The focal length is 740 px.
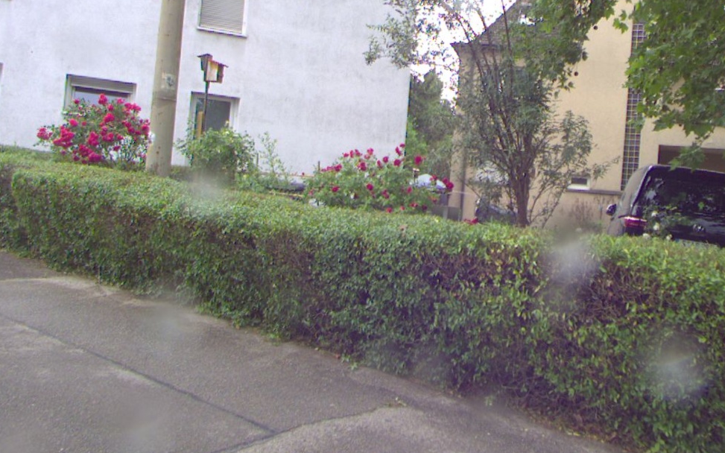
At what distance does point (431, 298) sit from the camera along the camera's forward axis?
479 cm

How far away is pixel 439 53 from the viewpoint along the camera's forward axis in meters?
7.88

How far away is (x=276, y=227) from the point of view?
5.73 metres

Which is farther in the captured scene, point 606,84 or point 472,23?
point 606,84

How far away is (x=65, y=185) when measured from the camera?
7.80 metres

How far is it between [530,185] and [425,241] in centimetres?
293

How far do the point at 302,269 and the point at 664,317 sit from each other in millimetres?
2724

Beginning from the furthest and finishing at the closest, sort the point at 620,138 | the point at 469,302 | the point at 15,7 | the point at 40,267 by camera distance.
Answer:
the point at 620,138, the point at 15,7, the point at 40,267, the point at 469,302

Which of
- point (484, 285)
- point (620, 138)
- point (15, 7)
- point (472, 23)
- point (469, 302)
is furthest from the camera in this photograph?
point (620, 138)

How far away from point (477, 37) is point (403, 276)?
2.43 meters

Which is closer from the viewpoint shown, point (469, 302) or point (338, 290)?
point (469, 302)

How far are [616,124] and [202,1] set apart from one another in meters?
16.5

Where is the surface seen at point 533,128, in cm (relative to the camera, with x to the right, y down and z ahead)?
(158, -86, 660)

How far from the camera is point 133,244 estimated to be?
713 centimetres

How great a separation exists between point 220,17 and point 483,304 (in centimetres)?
1139

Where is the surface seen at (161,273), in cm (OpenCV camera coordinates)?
(-193, 44, 739)

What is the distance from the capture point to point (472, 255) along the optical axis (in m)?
4.59

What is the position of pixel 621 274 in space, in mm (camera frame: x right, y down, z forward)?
(1464, 262, 4042)

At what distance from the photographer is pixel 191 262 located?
6504 millimetres

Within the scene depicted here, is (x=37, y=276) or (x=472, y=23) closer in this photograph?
(x=472, y=23)

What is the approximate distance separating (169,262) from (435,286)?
2890mm

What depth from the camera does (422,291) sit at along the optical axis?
189 inches

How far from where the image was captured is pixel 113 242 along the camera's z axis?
23.9ft
